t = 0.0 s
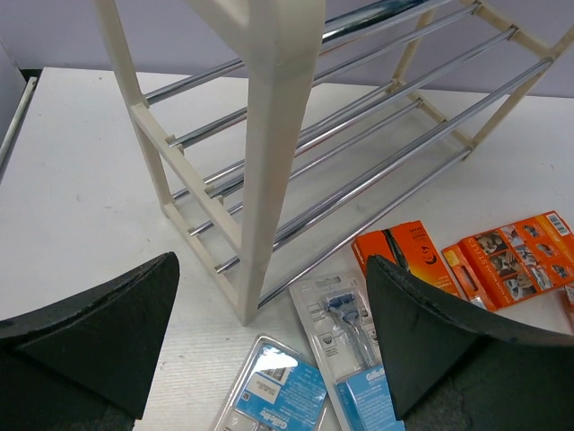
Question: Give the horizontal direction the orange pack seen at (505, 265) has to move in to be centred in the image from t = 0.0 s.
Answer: Left.

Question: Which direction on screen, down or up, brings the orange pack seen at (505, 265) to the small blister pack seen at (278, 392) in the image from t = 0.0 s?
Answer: Down.

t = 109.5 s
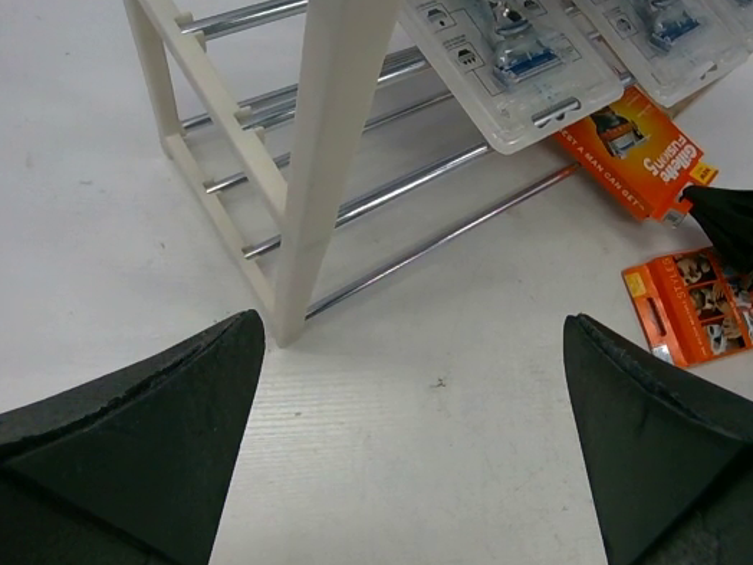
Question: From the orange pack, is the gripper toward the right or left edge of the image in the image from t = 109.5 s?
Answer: Left.

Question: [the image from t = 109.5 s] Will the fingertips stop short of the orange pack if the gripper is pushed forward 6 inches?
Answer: Yes.

